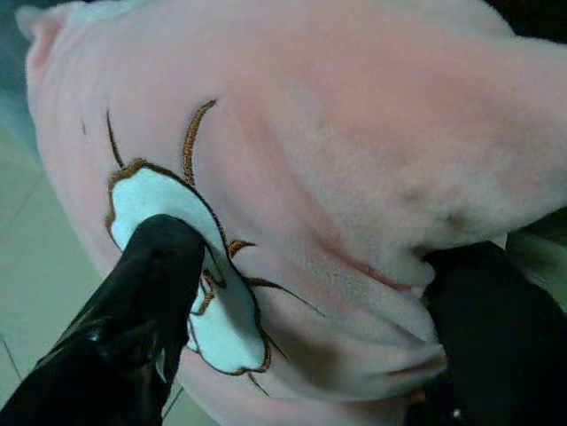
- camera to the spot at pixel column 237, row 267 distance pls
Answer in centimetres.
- The camera sees the spot at pixel column 237, row 267 at a depth of 9.7 cm.
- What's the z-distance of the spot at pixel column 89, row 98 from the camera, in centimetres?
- Seen from the camera, the spot at pixel column 89, row 98 lies at a depth of 11.2 cm.
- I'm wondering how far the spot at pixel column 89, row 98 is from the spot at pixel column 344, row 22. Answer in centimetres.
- The vector from the spot at pixel column 344, row 22 to the spot at pixel column 89, row 98 has a length of 8.7 cm.
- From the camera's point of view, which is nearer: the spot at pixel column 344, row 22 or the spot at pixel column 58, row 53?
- In this photo, of the spot at pixel column 344, row 22 and the spot at pixel column 58, row 53, the one closer to the camera is the spot at pixel column 344, row 22.
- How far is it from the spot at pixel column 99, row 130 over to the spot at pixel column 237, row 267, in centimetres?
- Measured in 3D, the distance from the spot at pixel column 99, row 130 to the spot at pixel column 237, row 267 is 5.9 cm.
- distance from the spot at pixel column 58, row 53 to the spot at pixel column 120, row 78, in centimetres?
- The distance from the spot at pixel column 58, row 53 to the spot at pixel column 120, row 78 is 10.2 cm.
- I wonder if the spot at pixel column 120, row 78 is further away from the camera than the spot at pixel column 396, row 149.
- Yep
